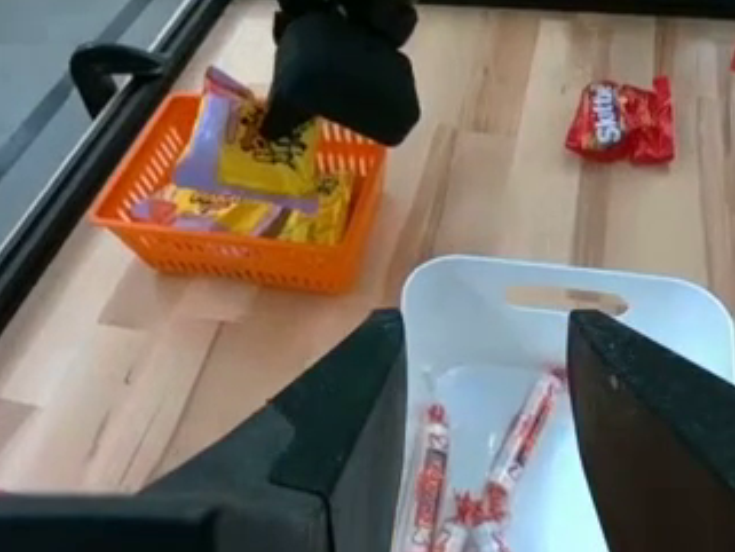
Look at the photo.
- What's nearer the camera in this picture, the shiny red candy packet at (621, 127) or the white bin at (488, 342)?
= white bin
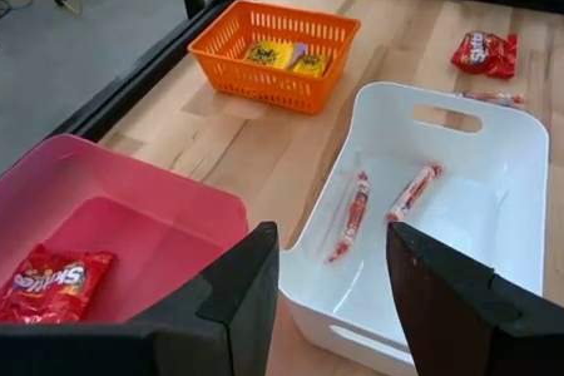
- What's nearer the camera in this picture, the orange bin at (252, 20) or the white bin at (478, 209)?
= white bin
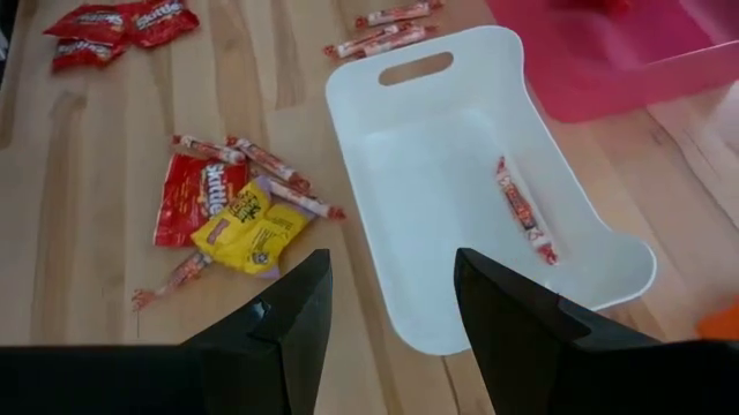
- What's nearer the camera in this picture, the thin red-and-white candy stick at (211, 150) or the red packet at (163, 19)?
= thin red-and-white candy stick
